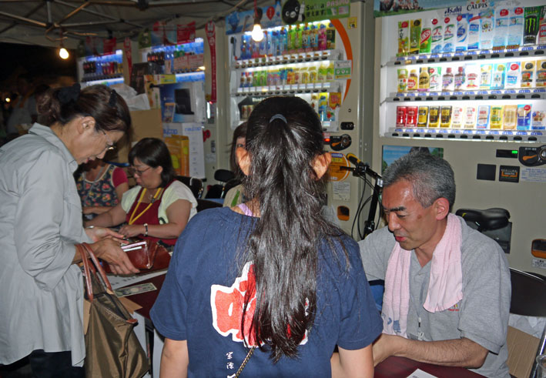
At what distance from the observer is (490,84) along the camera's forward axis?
12.5 ft

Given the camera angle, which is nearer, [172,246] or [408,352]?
[408,352]

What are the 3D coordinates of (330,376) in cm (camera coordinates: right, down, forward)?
(16, 51, 109)

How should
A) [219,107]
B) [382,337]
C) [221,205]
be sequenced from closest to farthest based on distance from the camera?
[382,337] < [221,205] < [219,107]

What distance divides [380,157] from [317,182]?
3361mm

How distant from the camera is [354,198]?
4387 millimetres

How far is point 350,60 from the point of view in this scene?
13.7 feet

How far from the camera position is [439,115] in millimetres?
4090

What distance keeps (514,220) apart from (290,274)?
3.32m

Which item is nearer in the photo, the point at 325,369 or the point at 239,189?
the point at 325,369

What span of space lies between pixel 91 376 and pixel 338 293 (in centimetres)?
135

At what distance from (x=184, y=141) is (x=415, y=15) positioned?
11.0ft

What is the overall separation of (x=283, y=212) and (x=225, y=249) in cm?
18

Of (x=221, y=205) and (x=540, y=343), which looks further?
(x=221, y=205)

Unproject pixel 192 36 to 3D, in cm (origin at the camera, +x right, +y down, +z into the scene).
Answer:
(-113, -213, 564)

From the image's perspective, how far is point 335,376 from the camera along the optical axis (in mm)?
1196

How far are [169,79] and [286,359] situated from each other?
18.3 ft

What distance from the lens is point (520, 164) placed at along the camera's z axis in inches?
138

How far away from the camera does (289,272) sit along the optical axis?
1.02 meters

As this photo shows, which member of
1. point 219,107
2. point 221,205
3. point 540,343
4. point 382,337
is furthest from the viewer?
point 219,107

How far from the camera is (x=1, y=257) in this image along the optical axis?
171cm

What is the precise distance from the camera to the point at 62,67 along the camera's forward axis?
9203 millimetres

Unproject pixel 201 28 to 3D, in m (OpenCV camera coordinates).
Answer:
(-1.02, -2.29, 5.74)
